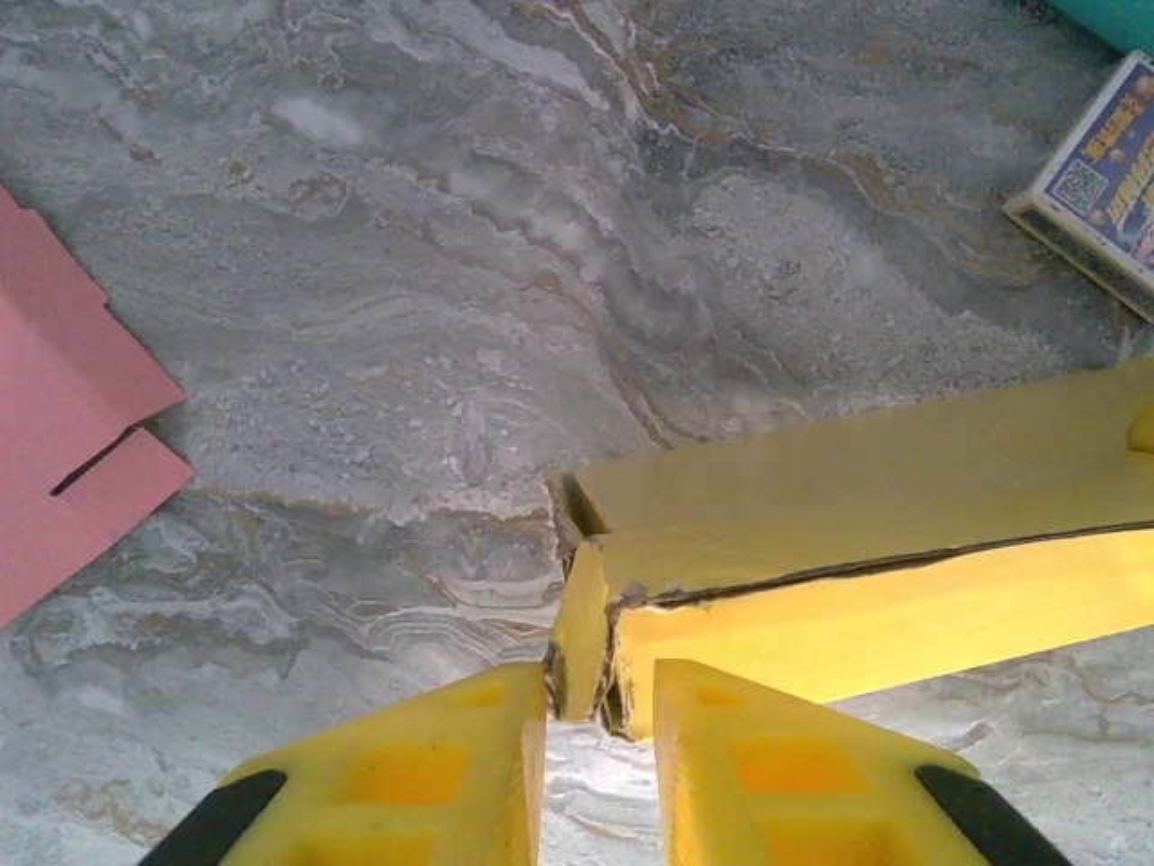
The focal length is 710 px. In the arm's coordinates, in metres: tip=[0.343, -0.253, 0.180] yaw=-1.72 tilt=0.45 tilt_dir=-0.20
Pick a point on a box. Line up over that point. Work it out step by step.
Box: at (1088, 206)
Going straight down, the gripper lands at: (585, 534)
Gap right in the image: about 0.167 m
Gap up in the image: about 0.111 m
Image right, in the arm's axes = (cos(yaw), sin(yaw)) = (cos(-1.72), sin(-1.72)) = (-0.149, -0.989)
Image up, in the arm's axes = (-sin(yaw), cos(yaw)) = (0.989, -0.149)
Move = gap right * image right + gap up * image up = 0.167 * (-0.149, -0.989) + 0.111 * (0.989, -0.149) = (0.085, -0.182) m
Target = tip + move = (0.343, -0.253) + (0.085, -0.182) = (0.428, -0.435) m
Distance to move = sqrt(0.085^2 + (-0.182)^2) = 0.201 m
Lined up before moving (within 0.02 m)? 0.201 >= 0.02, so no
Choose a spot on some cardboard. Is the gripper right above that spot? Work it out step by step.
Cardboard: at (85, 473)
Going straight down, the gripper lands at: (585, 534)
Gap right in the image: about -0.168 m
Gap up in the image: about 0.022 m
Image right, in the arm's axes = (cos(yaw), sin(yaw)) = (cos(-1.72), sin(-1.72)) = (-0.149, -0.989)
Image up, in the arm's axes = (-sin(yaw), cos(yaw)) = (0.989, -0.149)
Move = gap right * image right + gap up * image up = -0.168 * (-0.149, -0.989) + 0.022 * (0.989, -0.149) = (0.047, 0.163) m
Target = tip + move = (0.343, -0.253) + (0.047, 0.163) = (0.390, -0.090) m
Distance to move = sqrt(0.047^2 + 0.163^2) = 0.170 m
Lined up (within 0.02 m)? 0.170 >= 0.02, so no
